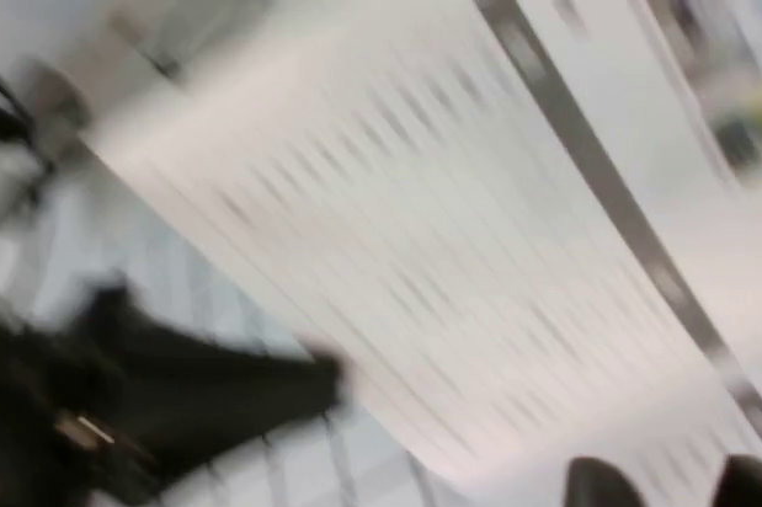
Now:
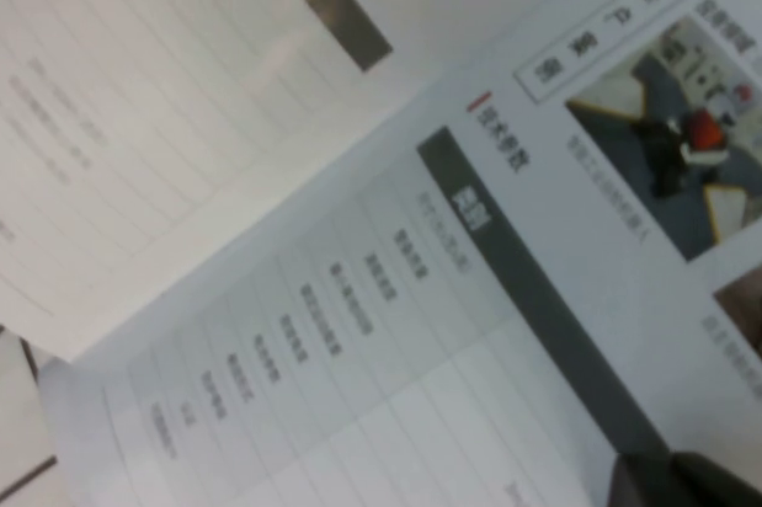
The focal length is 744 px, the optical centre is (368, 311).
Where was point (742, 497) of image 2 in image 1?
on the gripper
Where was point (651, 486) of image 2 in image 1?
on the gripper
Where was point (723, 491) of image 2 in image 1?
on the gripper
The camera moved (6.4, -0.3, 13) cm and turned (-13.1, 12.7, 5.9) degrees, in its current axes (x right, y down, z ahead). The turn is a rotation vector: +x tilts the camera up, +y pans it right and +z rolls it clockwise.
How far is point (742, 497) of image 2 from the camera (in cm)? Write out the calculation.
Same point in image 1: it moves with the camera, so can't triangulate
Estimated depth: about 10.0 cm
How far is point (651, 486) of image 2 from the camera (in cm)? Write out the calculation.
Same point in image 1: it moves with the camera, so can't triangulate
Estimated depth: about 10.3 cm
